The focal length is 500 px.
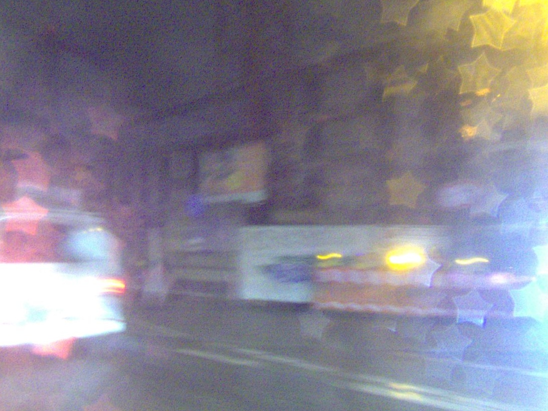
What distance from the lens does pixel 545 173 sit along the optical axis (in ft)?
36.7

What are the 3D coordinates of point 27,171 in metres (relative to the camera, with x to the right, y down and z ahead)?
(-19.58, -2.62, 39.26)

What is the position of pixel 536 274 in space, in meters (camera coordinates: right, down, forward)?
(5.20, 1.33, 10.06)

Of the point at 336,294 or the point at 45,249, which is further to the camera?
the point at 336,294

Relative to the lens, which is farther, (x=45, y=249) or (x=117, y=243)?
(x=117, y=243)

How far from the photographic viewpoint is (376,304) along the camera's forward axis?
1068cm

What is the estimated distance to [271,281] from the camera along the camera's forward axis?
39.7 ft

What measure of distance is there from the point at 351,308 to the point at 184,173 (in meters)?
19.5

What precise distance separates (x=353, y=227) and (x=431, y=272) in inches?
433

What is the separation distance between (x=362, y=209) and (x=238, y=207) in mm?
6577

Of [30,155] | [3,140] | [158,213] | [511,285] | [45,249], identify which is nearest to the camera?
[45,249]

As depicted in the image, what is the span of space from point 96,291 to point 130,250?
820mm

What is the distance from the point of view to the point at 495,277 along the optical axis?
10.3 m

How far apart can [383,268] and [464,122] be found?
10125mm

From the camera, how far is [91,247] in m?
7.43

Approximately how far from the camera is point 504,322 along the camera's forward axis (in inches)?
400

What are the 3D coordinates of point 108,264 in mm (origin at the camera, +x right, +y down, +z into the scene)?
(-2146, 739, 6368)

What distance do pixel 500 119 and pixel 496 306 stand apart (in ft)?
41.2

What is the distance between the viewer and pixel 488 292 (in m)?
10.3

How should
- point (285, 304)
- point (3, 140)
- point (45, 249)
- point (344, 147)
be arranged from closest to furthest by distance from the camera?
point (45, 249) → point (285, 304) → point (3, 140) → point (344, 147)

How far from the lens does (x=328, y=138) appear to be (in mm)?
22490

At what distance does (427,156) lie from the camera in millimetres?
19694

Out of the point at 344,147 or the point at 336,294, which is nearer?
the point at 336,294
